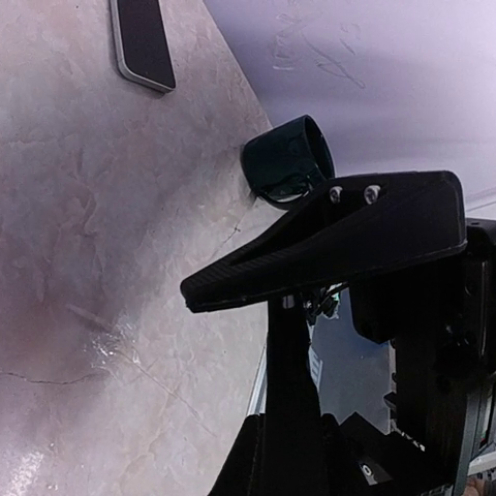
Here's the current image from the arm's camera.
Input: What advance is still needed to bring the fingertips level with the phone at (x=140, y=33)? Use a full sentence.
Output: Counting only the direction the gripper points, the phone at (x=140, y=33) is ahead of the jaw tips by 27.5 centimetres.
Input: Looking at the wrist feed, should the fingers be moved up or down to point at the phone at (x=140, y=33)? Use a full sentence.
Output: For the jaws to point directly at the phone at (x=140, y=33), the camera frame direction is up.
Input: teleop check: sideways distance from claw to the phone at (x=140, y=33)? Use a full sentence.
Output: Centering the tool tip on the phone at (x=140, y=33) calls for a sideways translation of 13.3 centimetres to the left.
